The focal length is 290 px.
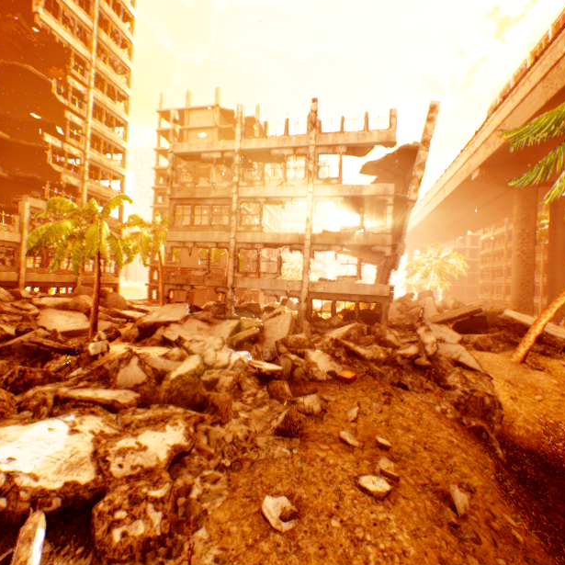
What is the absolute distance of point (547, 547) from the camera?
17.1 feet

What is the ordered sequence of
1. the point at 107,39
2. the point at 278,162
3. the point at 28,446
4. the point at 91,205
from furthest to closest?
the point at 107,39 > the point at 278,162 > the point at 91,205 > the point at 28,446

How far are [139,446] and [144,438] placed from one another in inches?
7.0

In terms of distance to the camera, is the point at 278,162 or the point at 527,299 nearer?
the point at 278,162

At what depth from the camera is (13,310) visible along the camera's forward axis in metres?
18.4

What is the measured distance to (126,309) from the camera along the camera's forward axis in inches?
1020

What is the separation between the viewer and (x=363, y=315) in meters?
19.6

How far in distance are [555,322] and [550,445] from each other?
2325 cm

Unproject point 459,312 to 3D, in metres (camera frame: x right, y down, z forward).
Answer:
(10.06, 1.69, 16.64)

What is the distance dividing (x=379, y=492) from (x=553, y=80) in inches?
954

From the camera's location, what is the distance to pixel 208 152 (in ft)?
66.3

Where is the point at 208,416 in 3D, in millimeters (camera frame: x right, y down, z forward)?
(-1564, 2812, 6232)

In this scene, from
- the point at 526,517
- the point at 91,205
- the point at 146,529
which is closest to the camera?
the point at 146,529

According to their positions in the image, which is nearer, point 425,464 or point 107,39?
point 425,464

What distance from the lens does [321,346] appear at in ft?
43.2

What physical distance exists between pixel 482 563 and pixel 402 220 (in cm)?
1789

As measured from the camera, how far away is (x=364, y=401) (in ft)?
26.8

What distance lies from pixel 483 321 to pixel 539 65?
53.4 ft

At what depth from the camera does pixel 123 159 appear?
32573 millimetres

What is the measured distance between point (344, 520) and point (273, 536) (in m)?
1.04

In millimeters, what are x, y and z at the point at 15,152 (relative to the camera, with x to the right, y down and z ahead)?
(-25908, -12696, 28471)

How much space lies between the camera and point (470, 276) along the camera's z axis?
70947mm

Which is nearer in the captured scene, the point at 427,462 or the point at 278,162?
the point at 427,462
